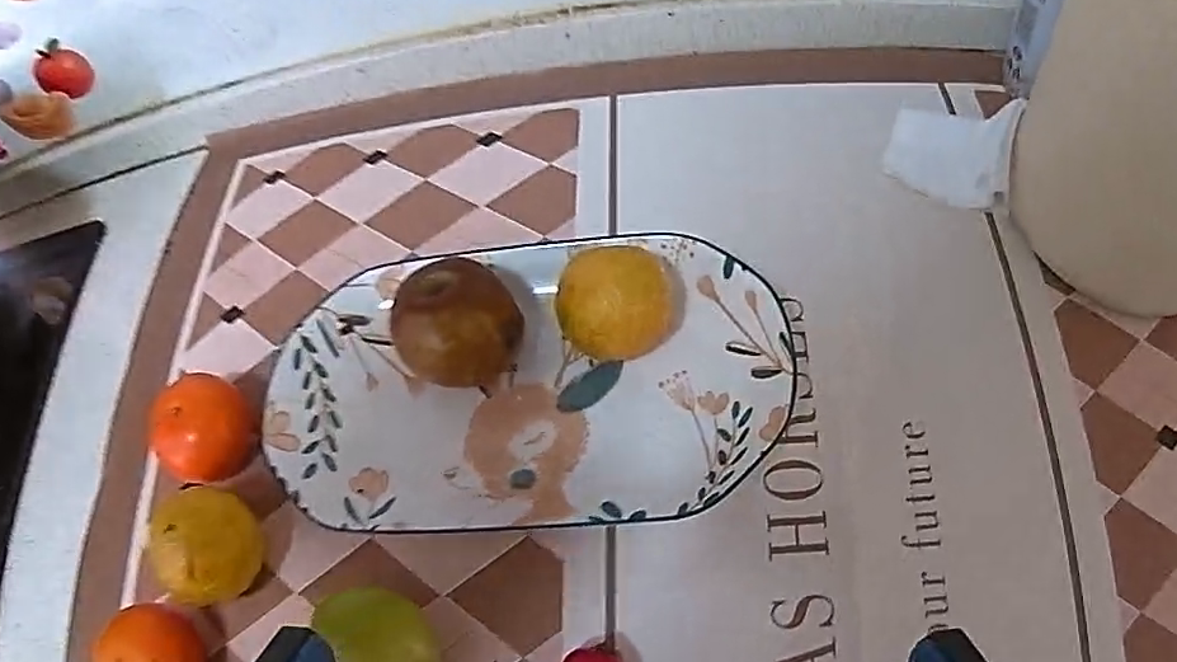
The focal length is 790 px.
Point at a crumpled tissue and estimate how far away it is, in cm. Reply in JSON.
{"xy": [949, 151], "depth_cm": 42.4}
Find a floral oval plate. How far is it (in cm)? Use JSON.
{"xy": [701, 437], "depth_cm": 37.3}
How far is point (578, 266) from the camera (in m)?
0.365
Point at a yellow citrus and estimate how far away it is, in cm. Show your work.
Position in the image: (615, 300)
Edge pixels: (554, 303), (684, 303)
Size in pixels = 684 - 554 = 130 px
Actual size: about 6.3 cm
Depth = focal length * actual size / size in pixels = 790 * 6.3 / 130 = 38.3 cm
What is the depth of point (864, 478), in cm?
36.2
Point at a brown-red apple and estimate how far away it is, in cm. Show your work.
Position in the image: (456, 319)
Edge pixels: (390, 313), (525, 332)
Size in pixels = sqrt((525 - 390)^2 + (332 - 313)^2) = 136 px
Actual size: about 6.6 cm
Depth = focal length * actual size / size in pixels = 790 * 6.6 / 136 = 38.3 cm
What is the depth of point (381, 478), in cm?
38.6
